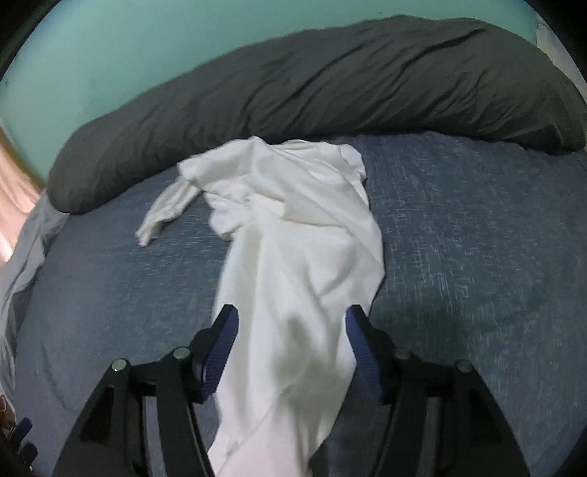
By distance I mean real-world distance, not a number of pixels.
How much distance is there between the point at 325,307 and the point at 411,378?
121 mm

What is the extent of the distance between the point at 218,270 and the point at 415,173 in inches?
11.27

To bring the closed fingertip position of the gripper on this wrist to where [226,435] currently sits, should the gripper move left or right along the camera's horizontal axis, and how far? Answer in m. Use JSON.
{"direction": "left", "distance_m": 0.058}

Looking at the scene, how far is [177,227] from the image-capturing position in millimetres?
311

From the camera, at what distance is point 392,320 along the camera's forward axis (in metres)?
0.178

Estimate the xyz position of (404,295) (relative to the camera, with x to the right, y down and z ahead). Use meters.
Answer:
(0.105, 0.040, 0.187)

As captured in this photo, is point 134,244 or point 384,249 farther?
point 134,244

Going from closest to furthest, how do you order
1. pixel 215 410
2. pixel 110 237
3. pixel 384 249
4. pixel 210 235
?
pixel 215 410
pixel 384 249
pixel 210 235
pixel 110 237

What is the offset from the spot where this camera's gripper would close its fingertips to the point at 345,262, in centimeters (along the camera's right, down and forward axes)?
(4.5, -2.7, 6.0)

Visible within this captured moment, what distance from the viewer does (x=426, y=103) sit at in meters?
0.248

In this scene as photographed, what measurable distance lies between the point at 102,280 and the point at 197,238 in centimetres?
22.5

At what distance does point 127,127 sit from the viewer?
1.171ft

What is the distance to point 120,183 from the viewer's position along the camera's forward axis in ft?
1.392

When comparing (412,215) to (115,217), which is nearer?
(412,215)

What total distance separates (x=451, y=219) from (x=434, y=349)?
0.150 m

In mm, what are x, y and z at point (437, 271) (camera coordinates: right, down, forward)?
(144, 20, 188)

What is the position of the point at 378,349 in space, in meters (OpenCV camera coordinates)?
(0.034, 0.039, 0.078)

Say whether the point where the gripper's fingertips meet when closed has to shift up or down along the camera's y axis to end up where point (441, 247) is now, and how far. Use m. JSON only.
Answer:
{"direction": "up", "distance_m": 0.040}

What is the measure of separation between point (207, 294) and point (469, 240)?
0.299 meters

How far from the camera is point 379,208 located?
246 millimetres

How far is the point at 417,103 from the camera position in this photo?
0.829 ft

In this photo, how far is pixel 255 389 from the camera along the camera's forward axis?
164mm

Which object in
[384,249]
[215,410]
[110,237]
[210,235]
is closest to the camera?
[215,410]

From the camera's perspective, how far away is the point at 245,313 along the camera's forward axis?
0.629ft

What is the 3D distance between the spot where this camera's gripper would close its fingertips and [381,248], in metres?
0.115

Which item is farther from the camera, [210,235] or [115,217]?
[115,217]

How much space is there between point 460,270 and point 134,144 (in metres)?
0.596
